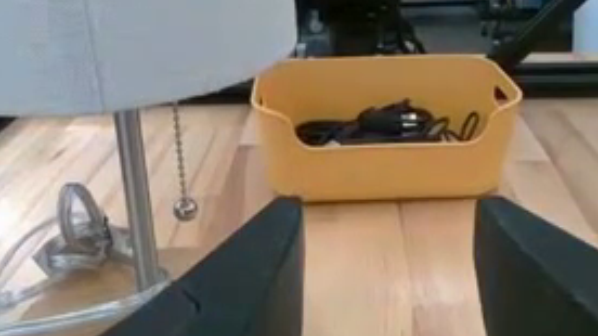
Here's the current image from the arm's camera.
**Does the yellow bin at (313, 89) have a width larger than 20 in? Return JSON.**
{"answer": false}

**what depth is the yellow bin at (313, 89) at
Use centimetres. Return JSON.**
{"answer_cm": 63.9}

